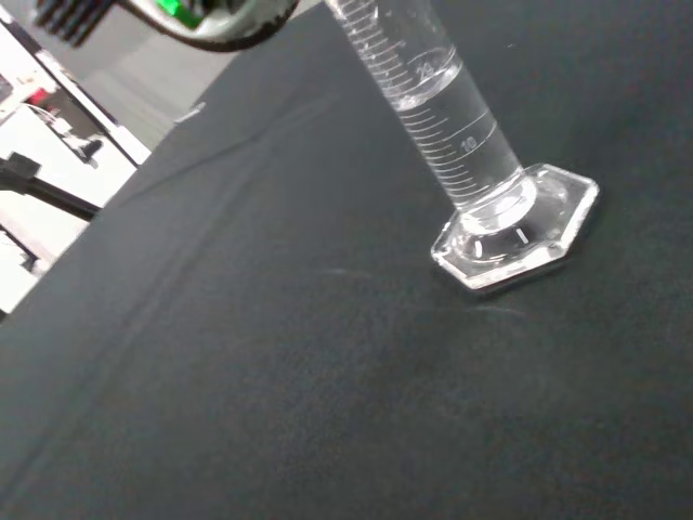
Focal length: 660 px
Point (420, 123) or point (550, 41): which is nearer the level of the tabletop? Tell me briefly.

Point (550, 41) is lower.

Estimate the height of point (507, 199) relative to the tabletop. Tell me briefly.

Its height is 1.9 centimetres.

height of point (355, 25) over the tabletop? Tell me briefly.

It's 9.4 centimetres up.

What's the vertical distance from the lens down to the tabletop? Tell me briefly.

The camera is at 13.8 centimetres.

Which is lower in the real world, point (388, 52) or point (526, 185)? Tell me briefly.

It's point (526, 185).

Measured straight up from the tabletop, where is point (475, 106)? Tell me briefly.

Its height is 5.2 centimetres.

